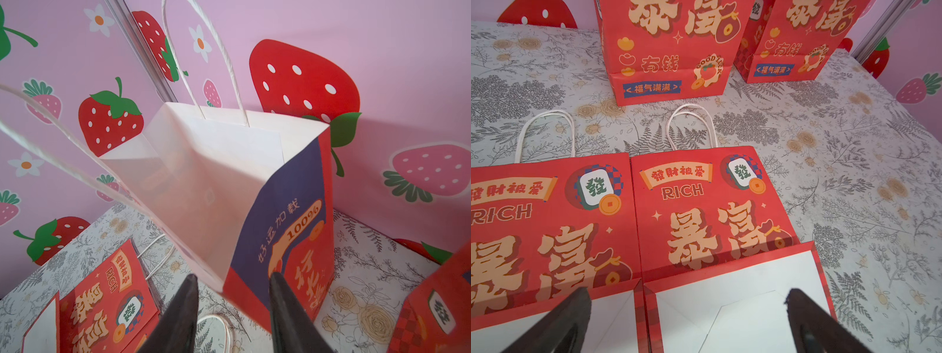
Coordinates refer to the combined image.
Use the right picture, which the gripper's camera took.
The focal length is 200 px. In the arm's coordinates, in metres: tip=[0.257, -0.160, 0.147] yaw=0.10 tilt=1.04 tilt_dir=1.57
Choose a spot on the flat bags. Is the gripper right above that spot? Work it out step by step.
Flat bags: at (526, 229)
Going straight down, the gripper lands at: (673, 307)
Offset right in the picture ≈ -0.167 m
Offset up in the picture ≈ 0.069 m
Picture right, in the arm's axes = (cos(yaw), sin(yaw)) = (cos(0.10), sin(0.10)) = (0.995, 0.100)
Picture up, in the arm's axes = (-sin(yaw), cos(yaw)) = (-0.100, 0.995)
Move = offset right * picture right + offset up * picture up = -0.167 * (0.995, 0.100) + 0.069 * (-0.100, 0.995) = (-0.173, 0.052) m
Target = tip + move = (0.257, -0.160) + (-0.173, 0.052) = (0.084, -0.108) m
Length of the move = sqrt((-0.173)^2 + 0.052^2) = 0.181 m
Lined up (within 0.02 m)? 0.181 >= 0.02, so no
